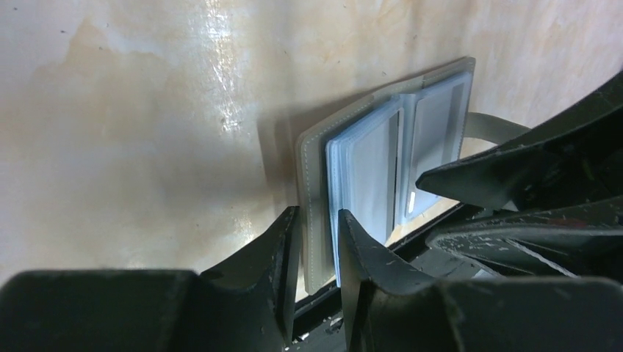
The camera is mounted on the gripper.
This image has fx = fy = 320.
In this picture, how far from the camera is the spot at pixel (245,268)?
0.08 m

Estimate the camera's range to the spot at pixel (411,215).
0.22 m

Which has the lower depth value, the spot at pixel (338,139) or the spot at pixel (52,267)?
the spot at pixel (52,267)

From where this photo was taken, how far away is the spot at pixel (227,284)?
0.06 m

